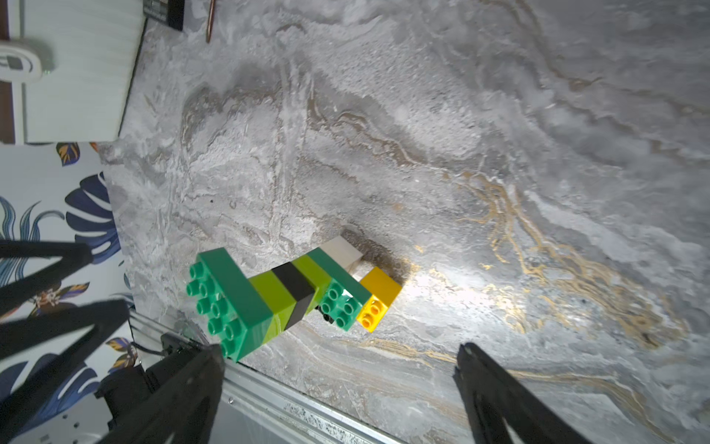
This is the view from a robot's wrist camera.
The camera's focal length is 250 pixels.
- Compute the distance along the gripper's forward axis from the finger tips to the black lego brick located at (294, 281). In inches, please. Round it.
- Approximately 3 inches.
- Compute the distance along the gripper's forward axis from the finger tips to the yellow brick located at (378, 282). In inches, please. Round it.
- Approximately 5 inches.
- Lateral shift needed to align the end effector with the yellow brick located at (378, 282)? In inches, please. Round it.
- 1 inch right to line up with the yellow brick located at (378, 282).
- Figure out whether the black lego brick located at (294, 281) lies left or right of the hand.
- Left, judging by the image.
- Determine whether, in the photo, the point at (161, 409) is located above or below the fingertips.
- In the photo, the point at (161, 409) is below the fingertips.
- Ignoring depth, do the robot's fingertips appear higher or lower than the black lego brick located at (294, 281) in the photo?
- The robot's fingertips are lower in the photo.
